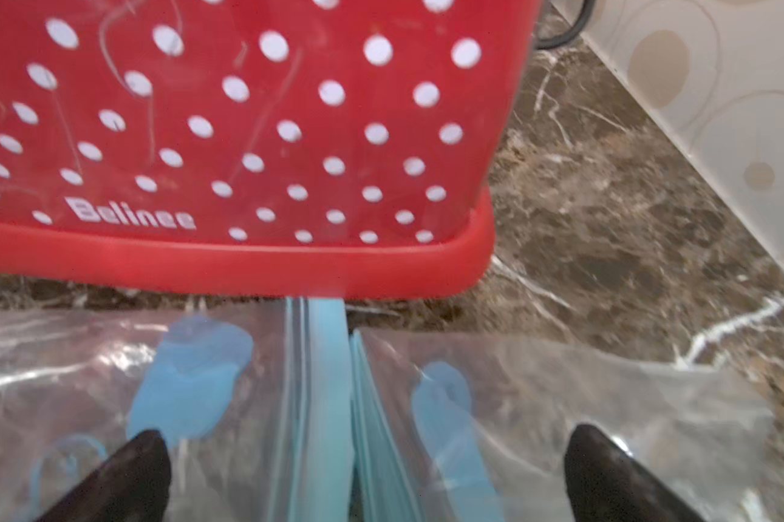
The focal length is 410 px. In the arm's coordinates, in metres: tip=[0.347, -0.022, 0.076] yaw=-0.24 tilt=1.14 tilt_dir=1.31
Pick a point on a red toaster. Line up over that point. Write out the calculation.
Red toaster: at (163, 76)
Where the gripper would land: (360, 490)
Gap right in the image ≈ -0.053 m
Gap up in the image ≈ 0.068 m
Image right, in the arm's axes = (cos(yaw), sin(yaw)) = (cos(-0.24), sin(-0.24)) = (0.971, -0.238)
Image up, in the arm's axes = (-sin(yaw), cos(yaw)) = (0.238, 0.971)
Move = gap right × image right + gap up × image up = -0.053 × (0.971, -0.238) + 0.068 × (0.238, 0.971) = (-0.035, 0.079) m
New position = tip + move = (0.347, -0.022) + (-0.035, 0.079) = (0.312, 0.057) m
Distance to move = √((-0.035)² + 0.079²) = 0.086 m
Lined up before the move (within 0.02 m)? 0.086 ≥ 0.02, so no
